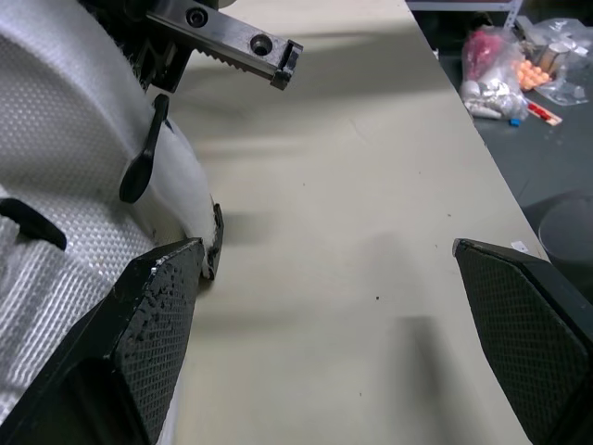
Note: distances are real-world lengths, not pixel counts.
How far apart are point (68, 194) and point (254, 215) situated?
7.3 cm

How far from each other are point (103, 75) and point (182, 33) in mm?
41

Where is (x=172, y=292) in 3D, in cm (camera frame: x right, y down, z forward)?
(-2.7, 1.5, 7.9)

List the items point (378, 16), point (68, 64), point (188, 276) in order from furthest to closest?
point (378, 16)
point (188, 276)
point (68, 64)

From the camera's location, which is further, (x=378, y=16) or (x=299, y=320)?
(x=378, y=16)

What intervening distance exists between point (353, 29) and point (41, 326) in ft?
0.79

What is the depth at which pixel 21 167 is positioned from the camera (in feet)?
0.24

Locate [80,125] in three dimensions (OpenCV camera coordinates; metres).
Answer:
(-0.046, -0.020, 0.076)

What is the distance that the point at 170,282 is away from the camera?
0.08 m

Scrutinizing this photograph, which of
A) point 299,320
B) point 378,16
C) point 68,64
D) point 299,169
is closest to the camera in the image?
point 68,64

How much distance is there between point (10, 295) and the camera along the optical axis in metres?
0.07

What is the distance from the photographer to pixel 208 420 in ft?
0.33

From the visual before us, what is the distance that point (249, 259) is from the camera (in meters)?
0.13

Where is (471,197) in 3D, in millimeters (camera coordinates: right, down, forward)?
(71, -10, 150)

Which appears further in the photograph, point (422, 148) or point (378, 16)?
point (378, 16)

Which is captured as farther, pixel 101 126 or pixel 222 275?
pixel 222 275

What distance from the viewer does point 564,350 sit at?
0.06m

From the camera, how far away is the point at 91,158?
0.263 feet

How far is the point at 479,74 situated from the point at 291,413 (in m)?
1.42

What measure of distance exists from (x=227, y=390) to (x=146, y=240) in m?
0.05

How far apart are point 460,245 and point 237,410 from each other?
0.254ft

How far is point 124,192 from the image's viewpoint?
0.09 meters

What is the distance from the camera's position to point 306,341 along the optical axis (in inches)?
4.47
